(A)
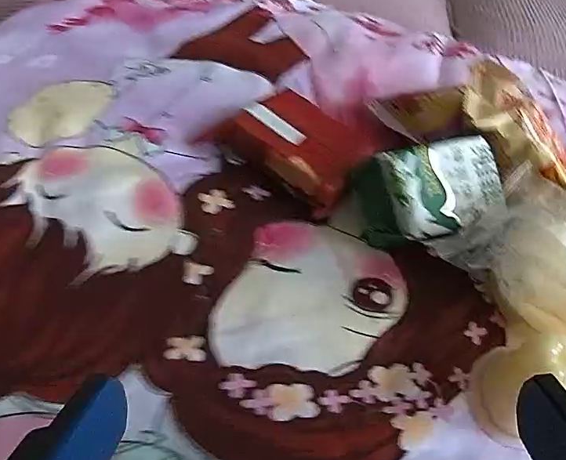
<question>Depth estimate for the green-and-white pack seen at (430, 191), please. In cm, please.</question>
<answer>20.6 centimetres</answer>
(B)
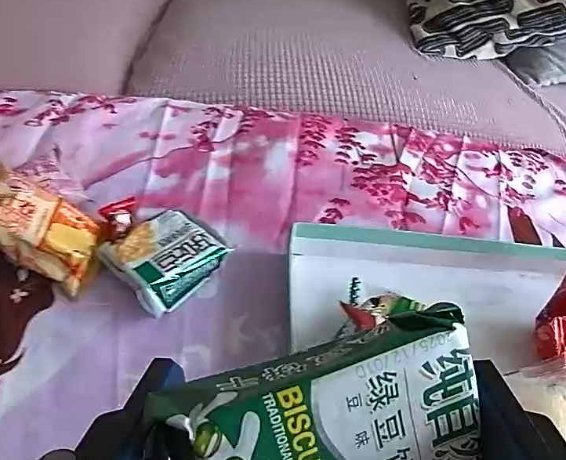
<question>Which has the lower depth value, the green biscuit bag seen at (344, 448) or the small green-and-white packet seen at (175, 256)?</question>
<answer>the green biscuit bag</answer>
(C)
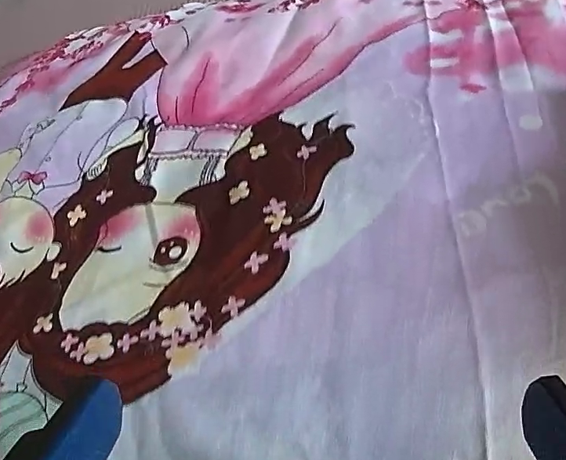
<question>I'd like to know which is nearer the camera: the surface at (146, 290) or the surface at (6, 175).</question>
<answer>the surface at (146, 290)</answer>
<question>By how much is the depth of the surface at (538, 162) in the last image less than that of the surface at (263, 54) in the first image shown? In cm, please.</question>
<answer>9.4 centimetres</answer>
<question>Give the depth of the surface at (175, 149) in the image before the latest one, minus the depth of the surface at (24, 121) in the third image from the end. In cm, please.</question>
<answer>15.6 centimetres</answer>
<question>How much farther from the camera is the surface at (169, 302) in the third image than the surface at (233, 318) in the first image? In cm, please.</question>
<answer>3.7 centimetres</answer>
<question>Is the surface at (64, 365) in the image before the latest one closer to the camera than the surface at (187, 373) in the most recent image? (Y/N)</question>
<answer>N</answer>
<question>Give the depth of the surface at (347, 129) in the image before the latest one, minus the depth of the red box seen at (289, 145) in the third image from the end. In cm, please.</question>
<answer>23.1 centimetres</answer>
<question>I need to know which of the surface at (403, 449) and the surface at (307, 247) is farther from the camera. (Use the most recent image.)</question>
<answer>the surface at (307, 247)</answer>
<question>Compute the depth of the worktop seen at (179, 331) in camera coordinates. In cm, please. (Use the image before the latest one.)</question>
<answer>28.1 centimetres</answer>
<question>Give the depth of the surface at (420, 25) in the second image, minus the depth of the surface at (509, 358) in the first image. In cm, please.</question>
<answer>43.4 centimetres</answer>
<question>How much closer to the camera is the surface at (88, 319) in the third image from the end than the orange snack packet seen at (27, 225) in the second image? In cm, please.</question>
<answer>8.7 centimetres</answer>
